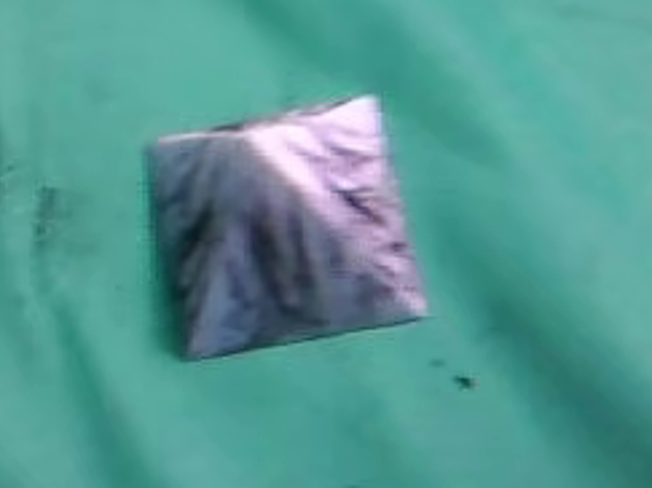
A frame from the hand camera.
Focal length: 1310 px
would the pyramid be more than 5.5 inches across No
